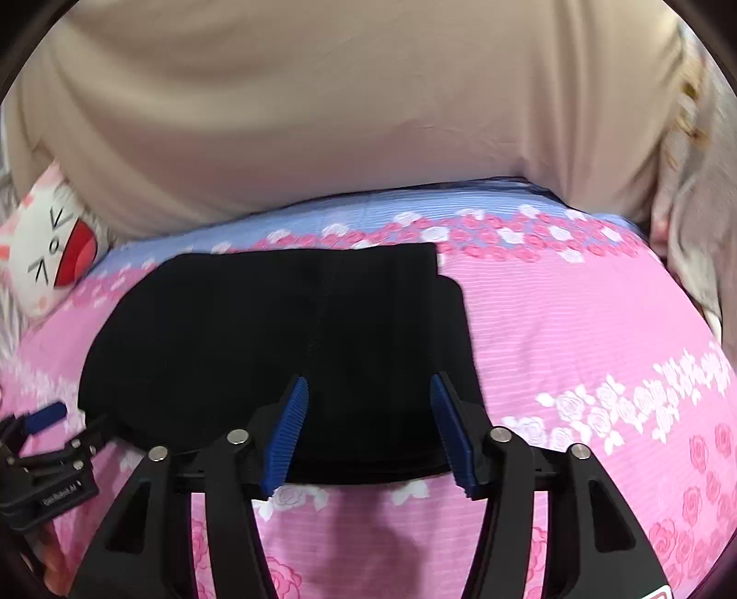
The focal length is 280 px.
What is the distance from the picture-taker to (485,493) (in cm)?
6.1

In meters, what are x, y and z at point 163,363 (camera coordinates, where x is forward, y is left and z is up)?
(0.161, 0.145, -0.038)

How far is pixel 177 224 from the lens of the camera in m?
0.458

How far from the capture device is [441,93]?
0.262 m

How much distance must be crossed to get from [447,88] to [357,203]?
225 mm

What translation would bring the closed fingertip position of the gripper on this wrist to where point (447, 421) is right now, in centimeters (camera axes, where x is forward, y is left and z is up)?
(-3.9, -2.6, -0.2)

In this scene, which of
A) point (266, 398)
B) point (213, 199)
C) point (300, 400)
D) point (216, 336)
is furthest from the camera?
point (213, 199)

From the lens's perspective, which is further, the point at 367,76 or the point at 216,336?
the point at 367,76

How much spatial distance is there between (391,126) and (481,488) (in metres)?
0.366

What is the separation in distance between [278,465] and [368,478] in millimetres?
78

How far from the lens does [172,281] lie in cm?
21.7

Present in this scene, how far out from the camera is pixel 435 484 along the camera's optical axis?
5.27 inches

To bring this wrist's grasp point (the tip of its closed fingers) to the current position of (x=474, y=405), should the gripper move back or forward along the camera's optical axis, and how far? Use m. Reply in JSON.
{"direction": "back", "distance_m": 0.040}

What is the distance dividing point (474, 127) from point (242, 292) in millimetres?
344

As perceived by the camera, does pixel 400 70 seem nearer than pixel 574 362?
No

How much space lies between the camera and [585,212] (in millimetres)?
354

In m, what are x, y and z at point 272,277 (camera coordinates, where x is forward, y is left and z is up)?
(0.203, 0.071, 0.024)

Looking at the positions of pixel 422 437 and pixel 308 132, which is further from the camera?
pixel 308 132

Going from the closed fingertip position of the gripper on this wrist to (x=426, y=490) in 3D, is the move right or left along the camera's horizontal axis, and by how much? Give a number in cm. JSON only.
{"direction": "right", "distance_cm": 3.2}

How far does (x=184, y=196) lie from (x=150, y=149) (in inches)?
4.73

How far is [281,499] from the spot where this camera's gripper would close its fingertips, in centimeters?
9.1

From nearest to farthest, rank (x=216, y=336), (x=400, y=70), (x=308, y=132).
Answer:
(x=216, y=336) < (x=400, y=70) < (x=308, y=132)

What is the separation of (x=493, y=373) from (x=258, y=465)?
170 mm

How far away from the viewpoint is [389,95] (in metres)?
0.265

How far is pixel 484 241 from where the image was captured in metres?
0.318

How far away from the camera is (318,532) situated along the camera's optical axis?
11.8 cm

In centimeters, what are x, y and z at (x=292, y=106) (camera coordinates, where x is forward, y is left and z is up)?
(27.0, 9.1, 24.6)
